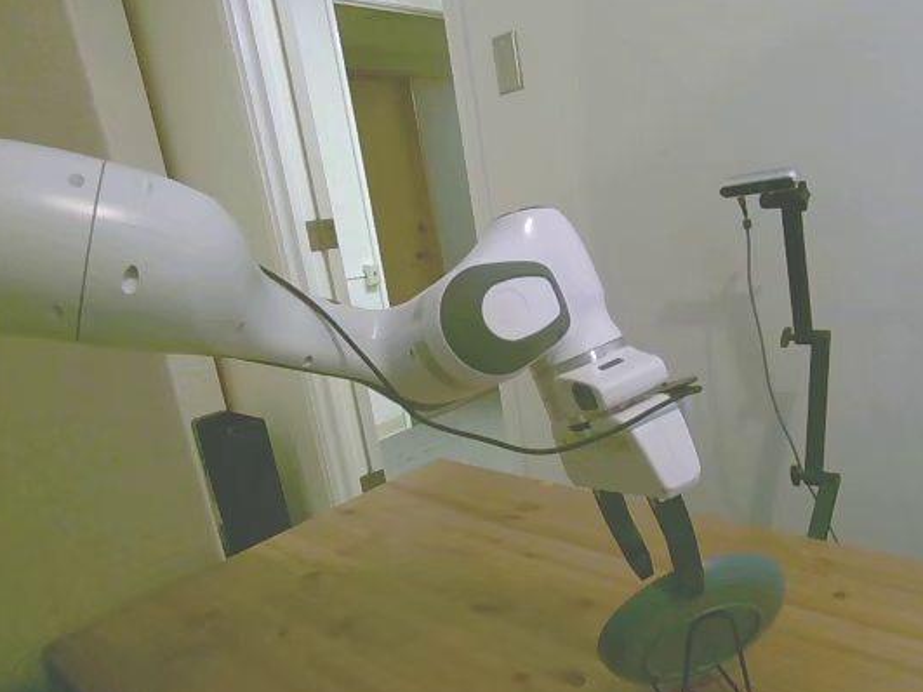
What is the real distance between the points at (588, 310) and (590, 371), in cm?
5.2
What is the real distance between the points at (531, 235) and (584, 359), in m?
0.109
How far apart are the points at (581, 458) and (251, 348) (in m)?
0.303
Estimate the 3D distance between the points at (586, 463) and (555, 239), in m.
0.207
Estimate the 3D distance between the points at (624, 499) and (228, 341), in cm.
37.4
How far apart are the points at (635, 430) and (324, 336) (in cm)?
25.7
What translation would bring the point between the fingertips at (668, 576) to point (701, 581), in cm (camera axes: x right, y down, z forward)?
1.9, -0.8, -4.3
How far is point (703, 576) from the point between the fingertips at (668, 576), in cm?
4.9
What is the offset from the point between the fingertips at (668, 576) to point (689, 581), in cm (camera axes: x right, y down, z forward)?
0.8, -0.9, -4.8
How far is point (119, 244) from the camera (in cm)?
36.6
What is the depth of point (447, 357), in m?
0.505
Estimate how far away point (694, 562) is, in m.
0.564
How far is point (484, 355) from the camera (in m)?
0.497
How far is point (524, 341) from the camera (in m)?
0.503
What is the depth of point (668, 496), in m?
0.545
